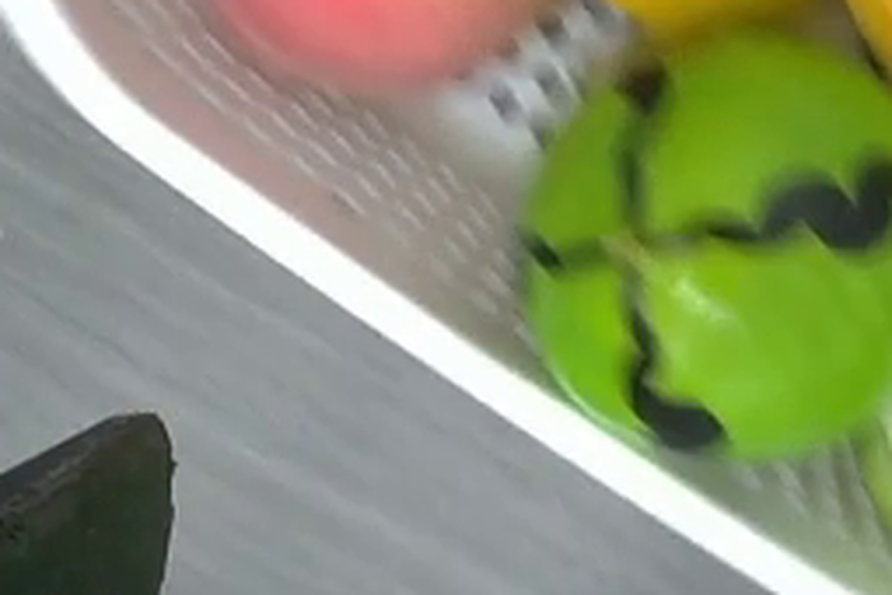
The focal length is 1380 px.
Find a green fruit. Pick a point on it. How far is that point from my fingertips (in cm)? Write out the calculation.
Where the fingertips would meet: at (549, 454), depth ≈ 14.9 cm
Green fruit: at (736, 211), depth ≈ 22.5 cm
Ahead = object depth − fingertip depth = 22.5 − 14.9 = 7.6 cm
Right of the fingertips ≈ 2.9 cm
Down from the fingertips ≈ -3.1 cm
Distance = √(ahead² + right² + down²) = √(7.6² + 2.9² + (-3.1)²) = 8.7 cm
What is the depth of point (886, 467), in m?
0.286
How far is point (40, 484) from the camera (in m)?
0.118
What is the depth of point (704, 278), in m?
0.226
